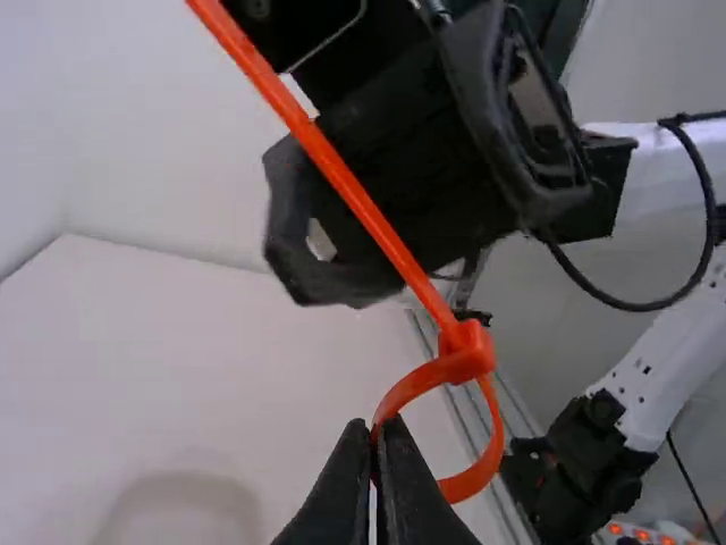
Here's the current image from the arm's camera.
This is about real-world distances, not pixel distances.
- the spot at column 506, row 41 distance from the spot at column 200, row 511: 0.46 metres
- nearer of the spot at column 208, row 313 and the spot at column 489, row 257: The spot at column 208, row 313
- true distance the spot at column 195, row 78 to the spot at column 489, row 257: 0.64 metres
